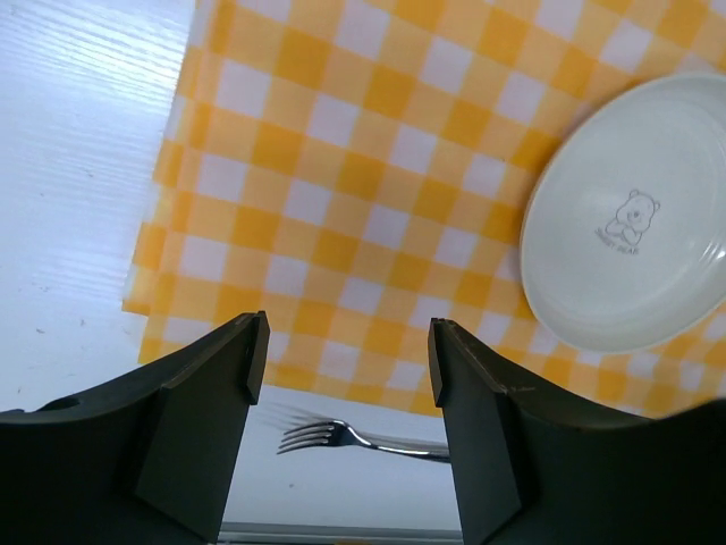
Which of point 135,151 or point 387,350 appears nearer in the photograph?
point 135,151

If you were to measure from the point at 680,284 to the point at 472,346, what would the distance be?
32.0 centimetres

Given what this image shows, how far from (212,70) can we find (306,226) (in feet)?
0.328

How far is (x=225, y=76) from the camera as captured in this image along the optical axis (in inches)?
9.25

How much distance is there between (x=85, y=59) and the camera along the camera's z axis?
0.229 metres

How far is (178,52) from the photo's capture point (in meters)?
0.235

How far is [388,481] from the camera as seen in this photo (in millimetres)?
388

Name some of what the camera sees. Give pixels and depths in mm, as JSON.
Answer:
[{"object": "small grey bear drawing", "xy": [632, 216], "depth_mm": 319}, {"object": "round ceramic plate", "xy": [613, 284], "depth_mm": 340}]

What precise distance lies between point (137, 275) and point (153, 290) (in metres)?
0.013

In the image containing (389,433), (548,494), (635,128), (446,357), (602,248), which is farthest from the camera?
(389,433)

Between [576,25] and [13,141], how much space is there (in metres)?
0.324

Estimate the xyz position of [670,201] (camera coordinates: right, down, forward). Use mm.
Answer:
(223, -54, 320)

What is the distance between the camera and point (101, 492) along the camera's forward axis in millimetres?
64

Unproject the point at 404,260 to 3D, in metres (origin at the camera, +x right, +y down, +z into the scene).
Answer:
(0.028, -0.011, 0.299)

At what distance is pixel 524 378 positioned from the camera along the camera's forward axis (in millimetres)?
92

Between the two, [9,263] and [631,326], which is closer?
[9,263]

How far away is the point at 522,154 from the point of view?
286mm

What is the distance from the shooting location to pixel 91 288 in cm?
27.6
